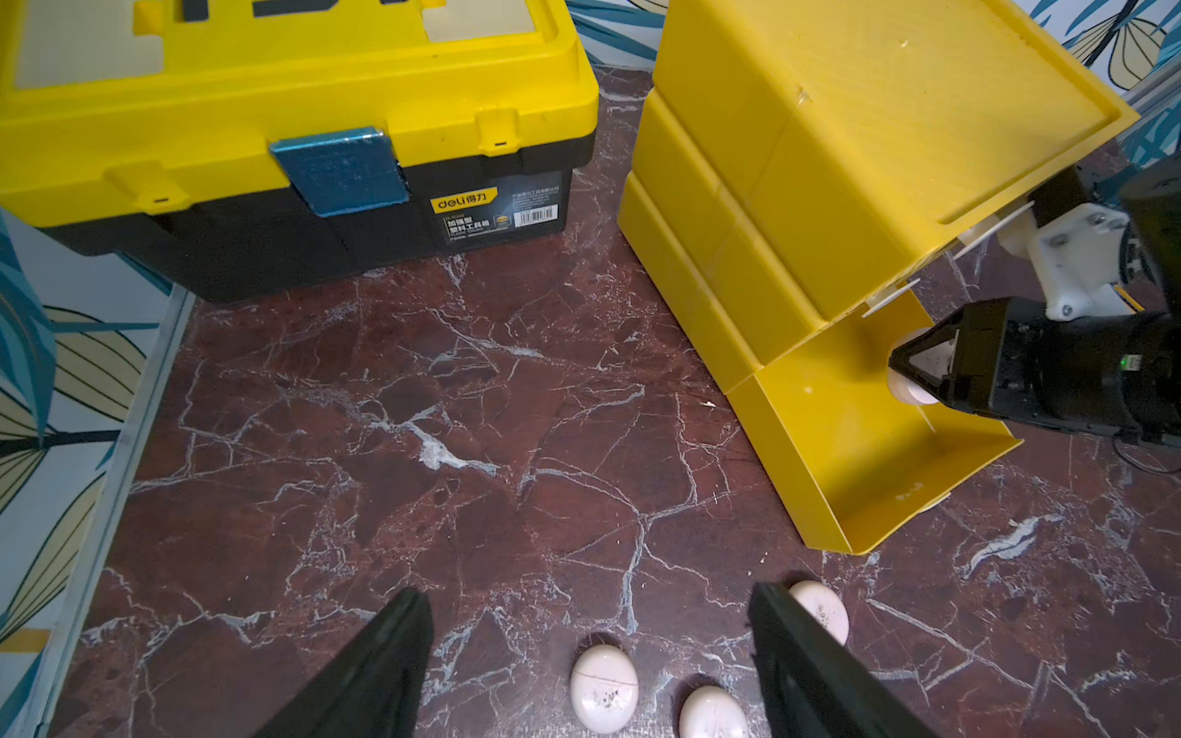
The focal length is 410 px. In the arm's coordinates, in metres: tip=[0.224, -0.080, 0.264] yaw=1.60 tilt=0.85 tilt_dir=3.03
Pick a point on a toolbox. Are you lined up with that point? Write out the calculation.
Toolbox: at (264, 144)
Spot straight below the gripper: (541, 555)
Gap right in the image ≈ -0.178 m
Gap up in the image ≈ 0.215 m
Image right, in the arm's axes = (cos(yaw), sin(yaw)) = (cos(1.60), sin(1.60)) = (-0.029, 1.000)
Image up, in the arm's axes = (-sin(yaw), cos(yaw)) = (-1.000, -0.029)
Move = gap right × image right + gap up × image up = -0.178 × (-0.029, 1.000) + 0.215 × (-1.000, -0.029) = (-0.210, -0.184) m
New position = tip + move = (0.224, -0.080) + (-0.210, -0.184) = (0.014, -0.264) m
Length of the move = √((-0.210)² + (-0.184)²) = 0.279 m
Lined up (within 0.02 m)? 0.279 ≥ 0.02, so no
